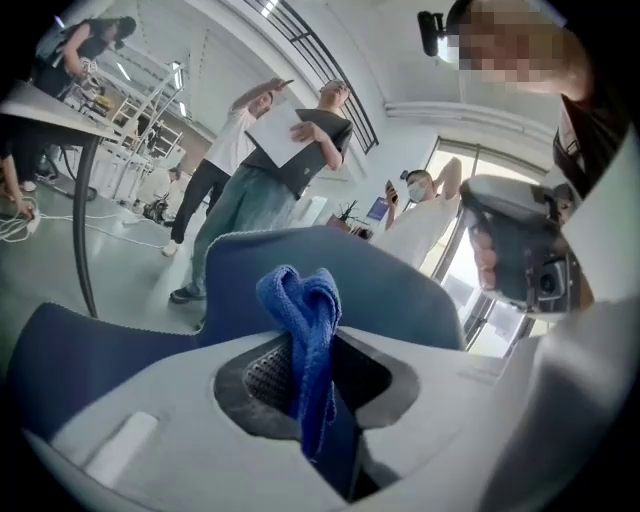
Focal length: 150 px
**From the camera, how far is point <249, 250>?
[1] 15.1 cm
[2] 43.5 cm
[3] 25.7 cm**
3

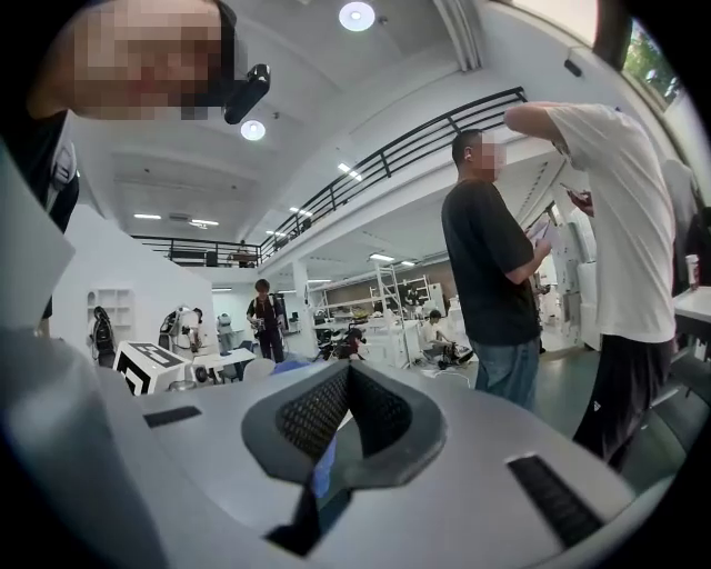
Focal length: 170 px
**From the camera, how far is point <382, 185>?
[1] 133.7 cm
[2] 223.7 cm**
2

